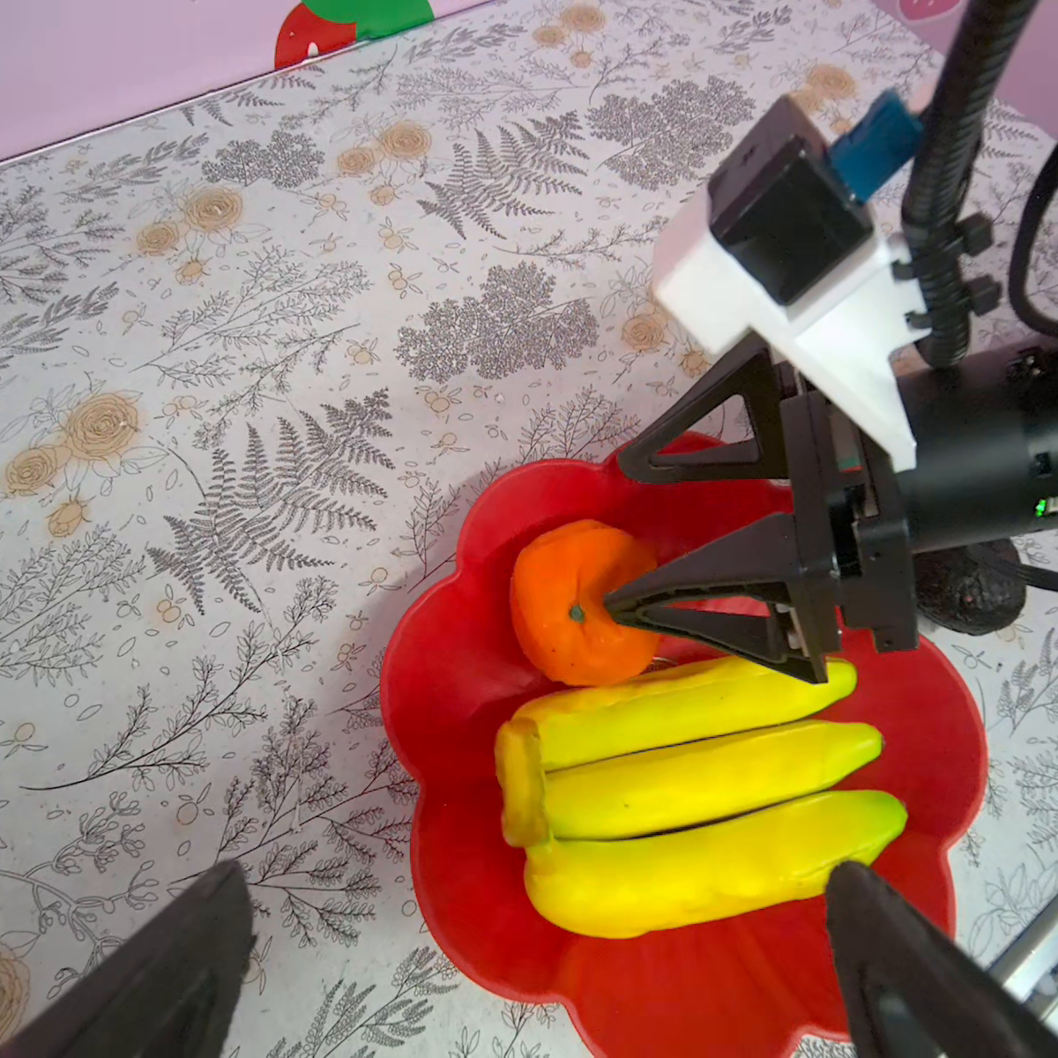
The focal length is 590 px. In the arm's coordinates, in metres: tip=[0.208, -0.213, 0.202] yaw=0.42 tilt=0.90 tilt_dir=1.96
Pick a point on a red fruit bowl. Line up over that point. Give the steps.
Red fruit bowl: at (729, 986)
Going straight down, the gripper lands at: (527, 862)
Gap right in the picture ≈ 0.077 m
Gap up in the picture ≈ -0.041 m
Picture right, in the arm's axes = (cos(yaw), sin(yaw)) = (cos(0.42), sin(0.42)) = (0.913, 0.408)
Picture up, in the arm's axes = (-sin(yaw), cos(yaw)) = (-0.408, 0.913)
Move = gap right * picture right + gap up * picture up = 0.077 * (0.913, 0.408) + (-0.041) * (-0.408, 0.913) = (0.087, -0.006) m
Goal = tip + move = (0.208, -0.213) + (0.087, -0.006) = (0.295, -0.219) m
Length of the move = sqrt(0.087^2 + (-0.006)^2) = 0.087 m
Lined up already (within 0.02 m)? 0.087 >= 0.02, so no
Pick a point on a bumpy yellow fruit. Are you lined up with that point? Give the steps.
Bumpy yellow fruit: at (711, 872)
Going straight down, the gripper lands at: (527, 862)
Gap right in the picture ≈ 0.071 m
Gap up in the picture ≈ -0.004 m
Picture right, in the arm's axes = (cos(yaw), sin(yaw)) = (cos(0.42), sin(0.42)) = (0.913, 0.408)
Picture up, in the arm's axes = (-sin(yaw), cos(yaw)) = (-0.408, 0.913)
Move = gap right * picture right + gap up * picture up = 0.071 * (0.913, 0.408) + (-0.004) * (-0.408, 0.913) = (0.066, 0.025) m
Goal = tip + move = (0.208, -0.213) + (0.066, 0.025) = (0.274, -0.188) m
Length of the move = sqrt(0.066^2 + 0.025^2) = 0.071 m
Lined up (within 0.02 m)? 0.071 >= 0.02, so no
